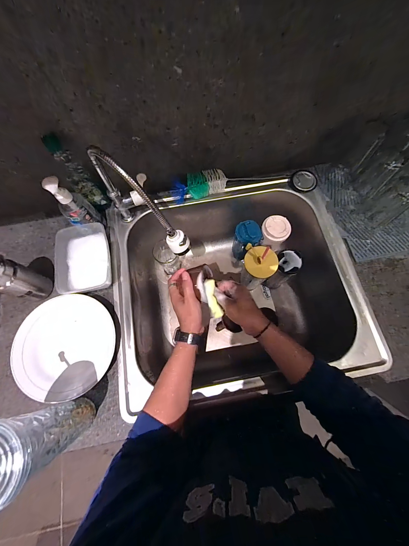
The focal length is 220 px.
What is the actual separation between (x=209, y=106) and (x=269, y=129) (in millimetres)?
167

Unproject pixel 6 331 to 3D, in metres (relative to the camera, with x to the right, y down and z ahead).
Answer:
(-0.485, 0.142, 0.533)

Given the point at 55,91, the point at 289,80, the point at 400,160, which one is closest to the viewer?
the point at 55,91

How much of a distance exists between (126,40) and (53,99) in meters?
0.164

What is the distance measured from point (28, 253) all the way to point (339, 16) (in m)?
0.838

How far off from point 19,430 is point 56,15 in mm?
579

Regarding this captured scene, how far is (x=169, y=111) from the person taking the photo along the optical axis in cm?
45.8

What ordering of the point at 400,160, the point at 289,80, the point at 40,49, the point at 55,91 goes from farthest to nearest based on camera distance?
the point at 400,160
the point at 289,80
the point at 55,91
the point at 40,49

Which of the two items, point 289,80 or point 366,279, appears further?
point 366,279

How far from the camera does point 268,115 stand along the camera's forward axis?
0.507 metres

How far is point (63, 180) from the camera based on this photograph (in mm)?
528

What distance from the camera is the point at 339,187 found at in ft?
2.060

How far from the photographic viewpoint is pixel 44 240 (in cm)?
60.9

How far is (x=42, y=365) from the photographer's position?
0.490 meters

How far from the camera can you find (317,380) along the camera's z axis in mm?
417

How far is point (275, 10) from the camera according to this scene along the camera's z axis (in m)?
0.342

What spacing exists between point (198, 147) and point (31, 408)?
719 millimetres

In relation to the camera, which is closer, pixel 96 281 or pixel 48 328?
pixel 48 328

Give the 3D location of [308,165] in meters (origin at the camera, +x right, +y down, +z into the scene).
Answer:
(0.309, -0.320, 0.649)

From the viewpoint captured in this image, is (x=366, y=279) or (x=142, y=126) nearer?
(x=142, y=126)

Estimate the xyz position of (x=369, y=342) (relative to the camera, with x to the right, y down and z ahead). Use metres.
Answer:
(0.385, 0.163, 0.508)

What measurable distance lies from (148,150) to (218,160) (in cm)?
18.2

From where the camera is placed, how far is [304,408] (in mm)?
423
